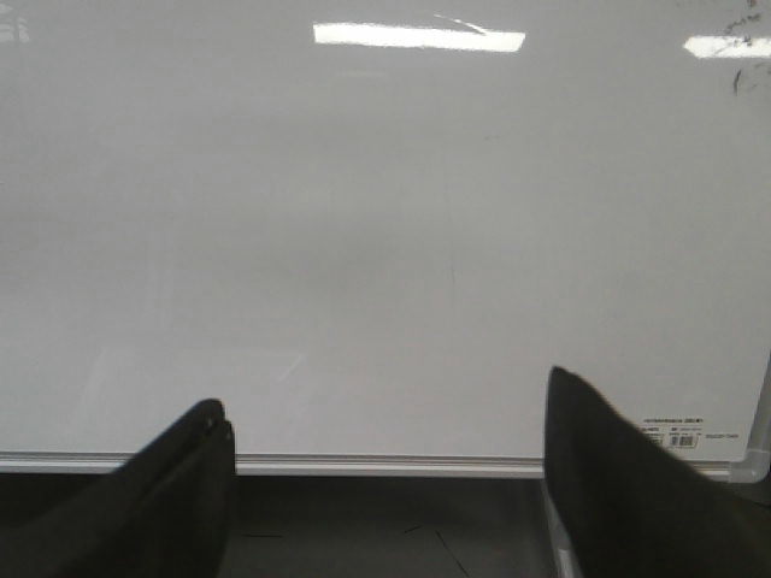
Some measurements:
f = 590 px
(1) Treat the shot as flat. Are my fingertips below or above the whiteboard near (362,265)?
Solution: Below.
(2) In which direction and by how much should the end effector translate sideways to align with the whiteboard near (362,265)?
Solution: 1.9 cm left.
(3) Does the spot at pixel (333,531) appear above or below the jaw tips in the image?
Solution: Below.
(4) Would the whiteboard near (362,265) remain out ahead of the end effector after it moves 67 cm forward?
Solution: No.
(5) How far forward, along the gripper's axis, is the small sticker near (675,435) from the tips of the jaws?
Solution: Approx. 29.4 cm.
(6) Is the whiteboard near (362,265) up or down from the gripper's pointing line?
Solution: Down.
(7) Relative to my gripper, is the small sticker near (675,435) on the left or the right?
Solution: Right.
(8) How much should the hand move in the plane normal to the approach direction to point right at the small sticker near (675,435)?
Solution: 22.2 cm right, then 20.8 cm down.
